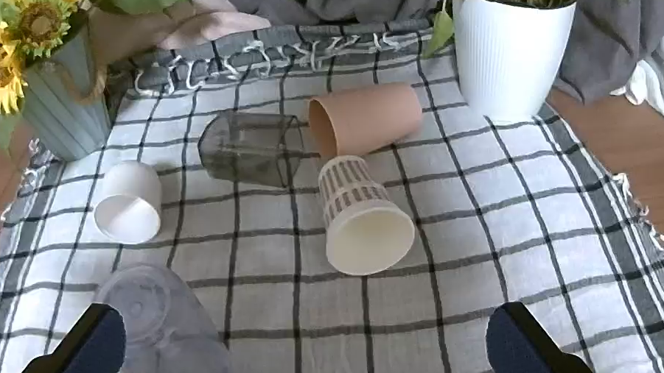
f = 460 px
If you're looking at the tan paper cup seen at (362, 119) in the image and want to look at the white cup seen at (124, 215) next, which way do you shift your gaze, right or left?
left

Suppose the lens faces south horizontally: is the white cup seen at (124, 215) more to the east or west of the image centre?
east

